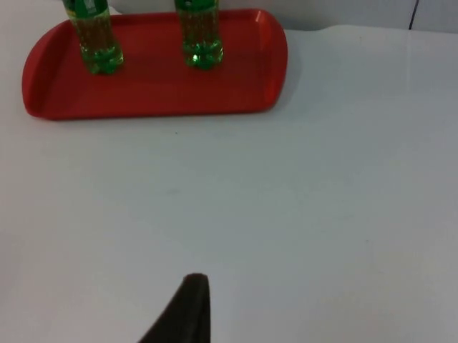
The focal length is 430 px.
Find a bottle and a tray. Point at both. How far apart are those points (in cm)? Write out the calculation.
Bottle: pixel (102, 56), depth ≈ 64.7 cm
Tray: pixel (154, 85), depth ≈ 64.4 cm
Difference across the image ≈ 8.8 cm
Depth difference = 64.7 − 64.4 = 0.3 cm
Straight-line distance = √(difference across the image² + depth difference²) = √(8.8² + 0.3²) = 8.8 cm
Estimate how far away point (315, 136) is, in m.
0.562
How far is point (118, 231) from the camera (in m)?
0.480
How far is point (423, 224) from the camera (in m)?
0.467
